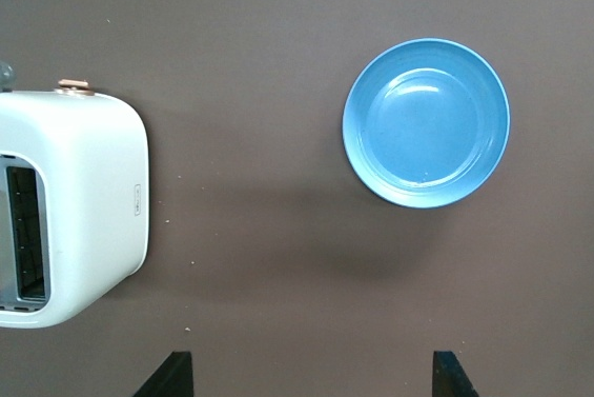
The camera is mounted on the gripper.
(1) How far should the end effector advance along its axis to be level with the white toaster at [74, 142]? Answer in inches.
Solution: 8.3 in
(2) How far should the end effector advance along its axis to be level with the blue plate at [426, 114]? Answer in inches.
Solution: 13.7 in
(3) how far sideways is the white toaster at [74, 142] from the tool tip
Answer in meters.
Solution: 0.231 m left
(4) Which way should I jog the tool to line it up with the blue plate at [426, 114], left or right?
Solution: Right
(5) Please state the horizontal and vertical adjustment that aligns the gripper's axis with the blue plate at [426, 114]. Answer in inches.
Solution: 4.5 in right and 5.7 in up
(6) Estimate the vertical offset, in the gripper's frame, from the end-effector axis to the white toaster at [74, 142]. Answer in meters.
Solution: 0.101 m up
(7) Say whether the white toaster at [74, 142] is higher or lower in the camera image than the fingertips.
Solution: Higher
